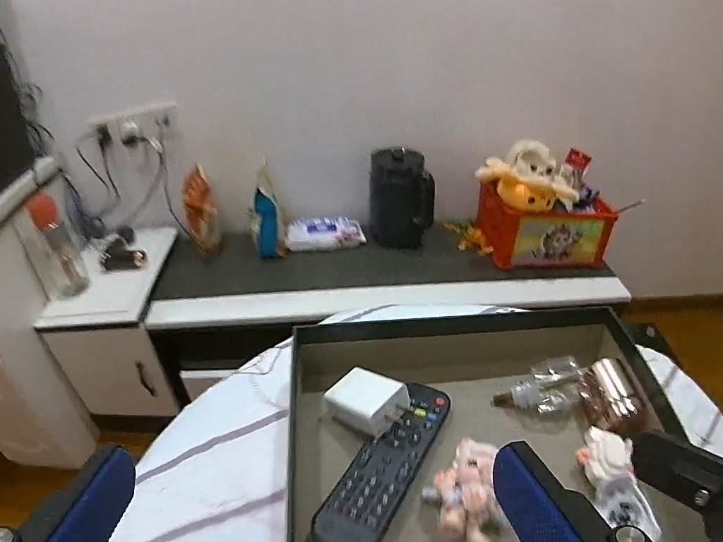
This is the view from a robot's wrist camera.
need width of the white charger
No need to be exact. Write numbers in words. fifty-three millimetres
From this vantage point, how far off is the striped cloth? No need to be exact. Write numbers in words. two hundred eighty-eight millimetres
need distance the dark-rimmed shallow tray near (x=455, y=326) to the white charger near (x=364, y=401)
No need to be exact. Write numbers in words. ninety-seven millimetres
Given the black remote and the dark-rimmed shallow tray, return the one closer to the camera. the black remote
